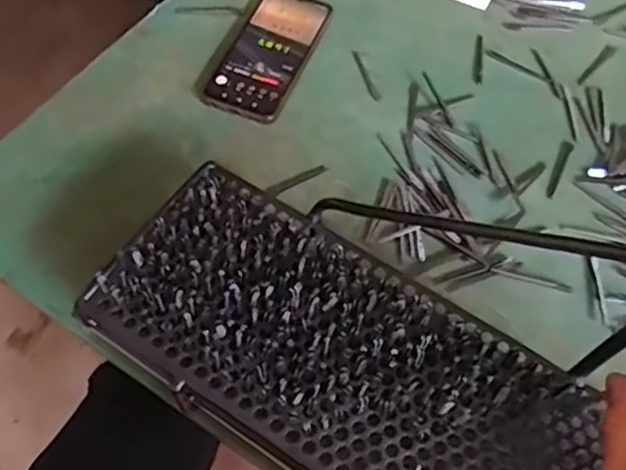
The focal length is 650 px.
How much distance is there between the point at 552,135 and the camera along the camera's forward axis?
594 millimetres

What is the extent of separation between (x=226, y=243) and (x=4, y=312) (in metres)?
0.863

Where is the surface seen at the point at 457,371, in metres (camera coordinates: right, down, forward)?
(0.090, 0.084, 0.402)

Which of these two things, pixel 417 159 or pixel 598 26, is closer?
pixel 417 159

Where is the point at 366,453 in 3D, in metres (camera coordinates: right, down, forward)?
(0.032, 0.130, 0.390)

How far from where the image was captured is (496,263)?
52.5cm

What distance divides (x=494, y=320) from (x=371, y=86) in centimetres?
25.1

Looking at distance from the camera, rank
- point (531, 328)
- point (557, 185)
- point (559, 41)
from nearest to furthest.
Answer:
point (531, 328) → point (557, 185) → point (559, 41)

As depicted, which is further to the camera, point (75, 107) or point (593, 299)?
point (75, 107)

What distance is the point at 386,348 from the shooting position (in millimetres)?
409

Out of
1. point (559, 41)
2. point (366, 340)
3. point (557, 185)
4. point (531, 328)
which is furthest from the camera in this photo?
point (559, 41)

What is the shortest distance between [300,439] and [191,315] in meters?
0.106

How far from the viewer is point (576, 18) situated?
0.676 metres

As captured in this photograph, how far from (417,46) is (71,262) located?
15.11 inches

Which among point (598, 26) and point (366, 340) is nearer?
point (366, 340)

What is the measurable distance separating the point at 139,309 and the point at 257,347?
8.3 centimetres

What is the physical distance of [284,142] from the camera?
0.588 meters

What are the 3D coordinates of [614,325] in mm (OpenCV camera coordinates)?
(234, 70, 499)

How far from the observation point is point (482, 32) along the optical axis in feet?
2.164

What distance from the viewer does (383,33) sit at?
651 millimetres

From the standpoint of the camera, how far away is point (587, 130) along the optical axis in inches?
23.49

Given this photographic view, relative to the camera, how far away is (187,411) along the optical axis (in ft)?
1.476

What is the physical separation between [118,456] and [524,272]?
35.1 cm
